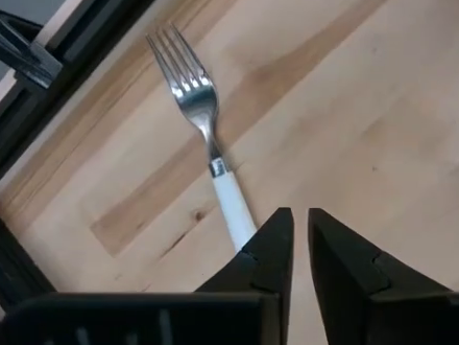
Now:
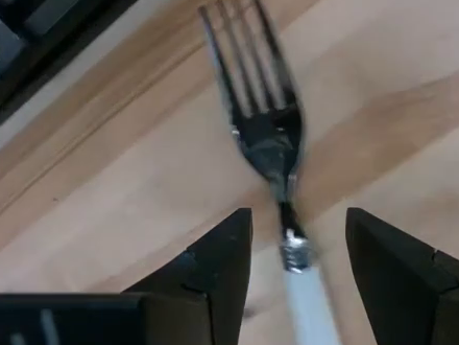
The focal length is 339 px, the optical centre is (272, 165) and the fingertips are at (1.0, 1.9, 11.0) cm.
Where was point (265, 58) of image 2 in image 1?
[189, 62]
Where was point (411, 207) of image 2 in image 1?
[282, 132]
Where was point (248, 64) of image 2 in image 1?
[180, 67]
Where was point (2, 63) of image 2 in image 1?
[53, 77]
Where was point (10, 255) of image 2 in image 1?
[59, 201]
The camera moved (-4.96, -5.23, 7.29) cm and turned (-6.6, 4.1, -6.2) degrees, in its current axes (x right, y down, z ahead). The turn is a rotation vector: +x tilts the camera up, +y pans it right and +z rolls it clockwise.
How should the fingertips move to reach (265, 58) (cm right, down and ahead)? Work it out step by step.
Same point in image 1: (189, 62)
Lens distortion: small
With the camera's turn undone = (189, 62) rotated by (6.6, -4.1, 6.2) degrees = (173, 5)
Parallax in x = 173 - 265 = -92 px
Pixels from centre = 173 - 272 = -99 px
Depth = (focal length · move right - pixels from centre · move ahead) / parallax = (339 · (-4.96) - (-99) · 7.29) / (-92) = (-1681.44 - (-721.71)) / (-92) = -959.73 / (-92) = 10.4 cm
Right of the camera = (x - centre x) · depth / focal length = (265 - 272) · 10.4 / 339 = -0.2 cm
Down from the camera = (y - centre y) · depth / focal length = (58 - 165) · 10.4 / 339 = -3.3 cm
Offset = (right, down, depth) - fingertips = (-0.2, -3.3, 10.4) - (1.0, 1.9, 11.0) = (-1.2, -5.2, -0.6) cm
Between the fingers? no
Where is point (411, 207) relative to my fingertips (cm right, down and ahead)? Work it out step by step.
Same point in image 1: (282, 132)
Lens distortion: small
With the camera's turn undone = (282, 132) rotated by (6.6, -4.1, 6.2) degrees = (263, 92)
Parallax in x = 263 - 411 = -148 px
Pixels from centre = 263 - 272 = -9 px
Depth = (focal length · move right - pixels from centre · move ahead) / parallax = (339 · (-4.96) - (-9) · 7.29) / (-148) = (-1681.44 - (-65.61)) / (-148) = -1615.83 / (-148) = 10.9 cm
Right of the camera = (x - centre x) · depth / focal length = (411 - 272) · 10.9 / 339 = 4.5 cm
Down from the camera = (y - centre y) · depth / focal length = (207 - 165) · 10.9 / 339 = 1.4 cm
Offset = (right, down, depth) - fingertips = (4.5, 1.4, 10.9) - (1.0, 1.9, 11.0) = (3.5, -0.5, -0.1) cm
Between the fingers? maybe
